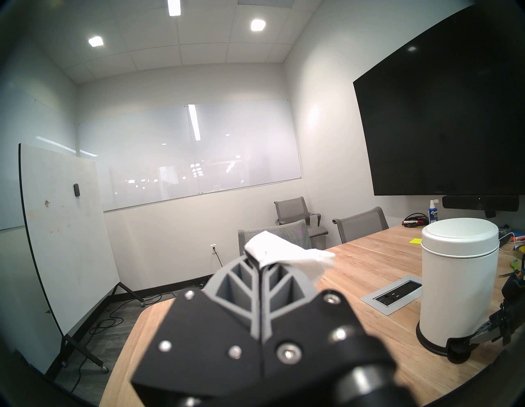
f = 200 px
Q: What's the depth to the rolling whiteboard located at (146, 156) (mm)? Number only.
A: 2472
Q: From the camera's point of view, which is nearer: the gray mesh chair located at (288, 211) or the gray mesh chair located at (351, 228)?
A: gray mesh chair located at (351, 228)
